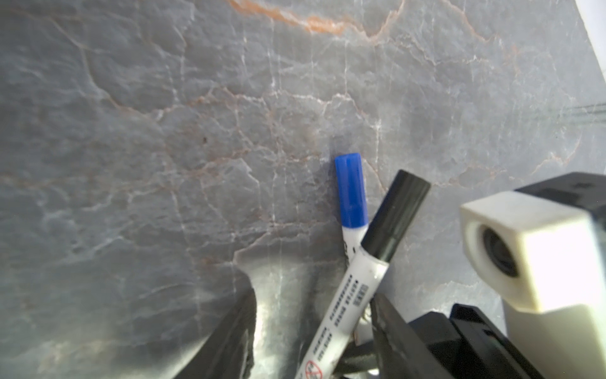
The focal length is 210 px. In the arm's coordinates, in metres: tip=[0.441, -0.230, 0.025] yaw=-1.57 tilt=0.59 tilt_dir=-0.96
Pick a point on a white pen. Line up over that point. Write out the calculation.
White pen: at (347, 305)
Spot straight below the gripper: (290, 289)
Offset right in the picture: about 0.014 m
Offset up in the picture: about 0.004 m
Picture right, in the arm's axes = (cos(yaw), sin(yaw)) = (cos(-1.57), sin(-1.57)) = (0.001, -1.000)
Picture up, in the arm's axes = (-sin(yaw), cos(yaw)) = (1.000, 0.001)
Move = offset right * picture right + offset up * picture up = 0.014 * (0.001, -1.000) + 0.004 * (1.000, 0.001) = (0.004, -0.014) m
Goal = tip + move = (0.441, -0.230) + (0.004, -0.014) = (0.445, -0.244) m
Length of the move = sqrt(0.004^2 + (-0.014)^2) = 0.015 m
Lined up before the move (within 0.02 m)? 0.015 < 0.02, so yes
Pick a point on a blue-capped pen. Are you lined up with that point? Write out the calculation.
Blue-capped pen: at (350, 190)
Spot straight below the gripper: (290, 289)
Offset right in the picture: about 0.029 m
Offset up in the picture: about 0.046 m
Picture right, in the arm's axes = (cos(yaw), sin(yaw)) = (cos(-1.57), sin(-1.57)) = (0.001, -1.000)
Picture up, in the arm's axes = (-sin(yaw), cos(yaw)) = (1.000, 0.001)
Move = offset right * picture right + offset up * picture up = 0.029 * (0.001, -1.000) + 0.046 * (1.000, 0.001) = (0.046, -0.029) m
Goal = tip + move = (0.441, -0.230) + (0.046, -0.029) = (0.487, -0.259) m
Length of the move = sqrt(0.046^2 + (-0.029)^2) = 0.054 m
Lined up (within 0.02 m)? 0.054 >= 0.02, so no
